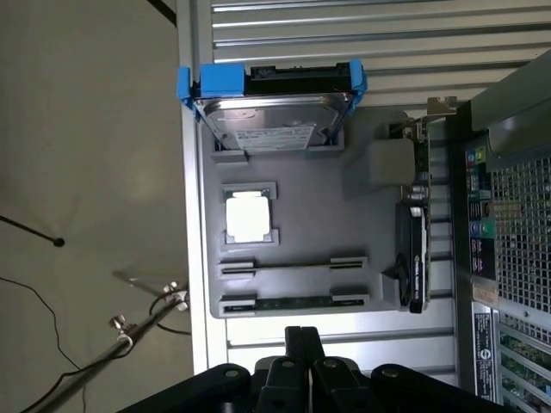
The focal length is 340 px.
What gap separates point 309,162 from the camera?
0.352m

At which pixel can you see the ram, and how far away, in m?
(293,300), 0.341 m

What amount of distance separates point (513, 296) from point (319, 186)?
193 mm

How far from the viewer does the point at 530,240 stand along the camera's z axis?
0.842 ft

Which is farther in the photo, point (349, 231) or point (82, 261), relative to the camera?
point (82, 261)

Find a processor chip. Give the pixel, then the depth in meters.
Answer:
(249, 216), 0.337 meters

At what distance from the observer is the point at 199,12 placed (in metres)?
0.367

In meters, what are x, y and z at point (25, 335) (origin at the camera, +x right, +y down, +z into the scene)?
(-0.888, 0.447, 1.193)

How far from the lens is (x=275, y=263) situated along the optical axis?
1.141ft

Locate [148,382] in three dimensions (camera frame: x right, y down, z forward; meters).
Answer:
(-0.447, 0.609, 1.187)

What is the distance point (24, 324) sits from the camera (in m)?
1.195

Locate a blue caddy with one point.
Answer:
(271, 108)

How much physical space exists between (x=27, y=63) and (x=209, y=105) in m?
1.439

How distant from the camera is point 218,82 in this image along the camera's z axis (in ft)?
0.661

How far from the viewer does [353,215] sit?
350 mm

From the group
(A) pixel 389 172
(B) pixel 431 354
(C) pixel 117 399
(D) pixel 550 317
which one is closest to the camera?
(A) pixel 389 172

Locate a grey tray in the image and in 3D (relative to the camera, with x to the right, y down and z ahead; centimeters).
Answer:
[362,216], at (9.0, 0.6, 35.0)

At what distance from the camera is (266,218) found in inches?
13.28

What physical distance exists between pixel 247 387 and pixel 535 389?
301 millimetres

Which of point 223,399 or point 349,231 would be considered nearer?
point 223,399

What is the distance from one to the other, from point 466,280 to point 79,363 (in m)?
1.310
